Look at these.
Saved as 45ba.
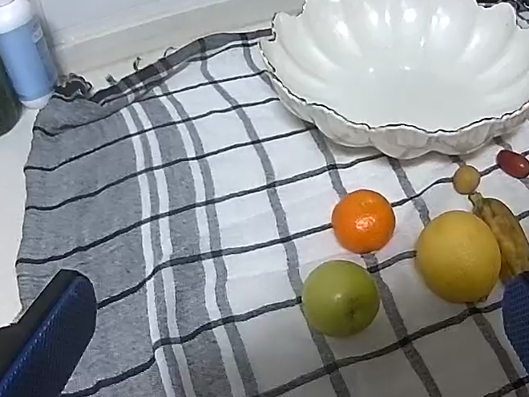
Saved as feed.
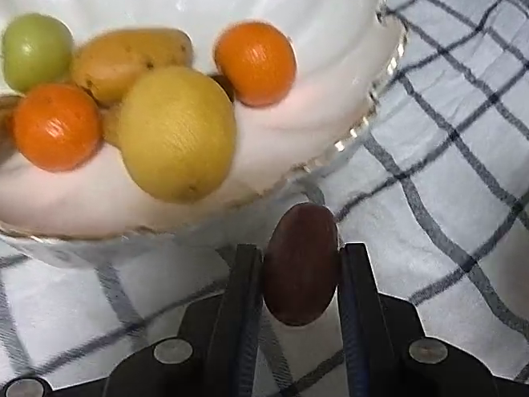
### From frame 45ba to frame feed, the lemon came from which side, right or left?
right

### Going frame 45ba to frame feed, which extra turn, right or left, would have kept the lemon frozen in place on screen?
left

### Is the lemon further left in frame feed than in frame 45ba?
yes

